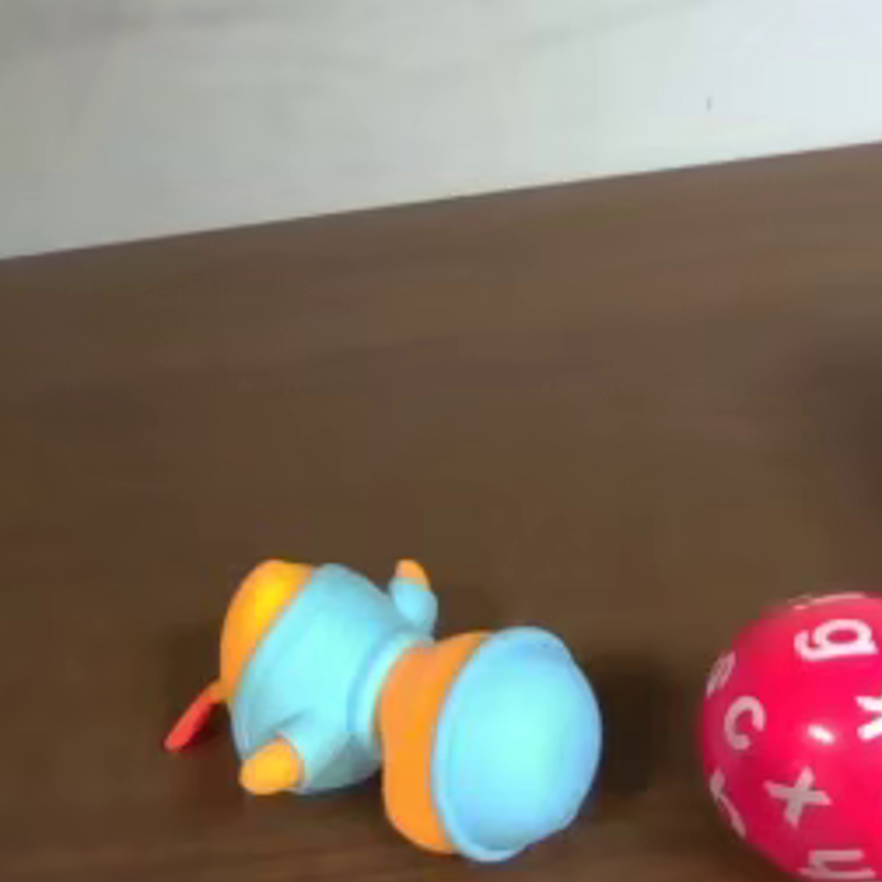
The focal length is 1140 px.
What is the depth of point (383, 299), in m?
0.53
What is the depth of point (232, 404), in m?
0.47
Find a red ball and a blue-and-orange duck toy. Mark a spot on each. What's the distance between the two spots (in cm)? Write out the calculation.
Red ball: pixel (831, 670), depth ≈ 23.8 cm
Blue-and-orange duck toy: pixel (463, 715), depth ≈ 25.3 cm
Difference in the image plane ≈ 7.7 cm
Depth difference = 25.3 - 23.8 = 1.5 cm
Distance = √(difference in the image plane² + depth difference²) = √(7.7² + 1.5²) = 7.8 cm
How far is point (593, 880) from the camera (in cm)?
26.4
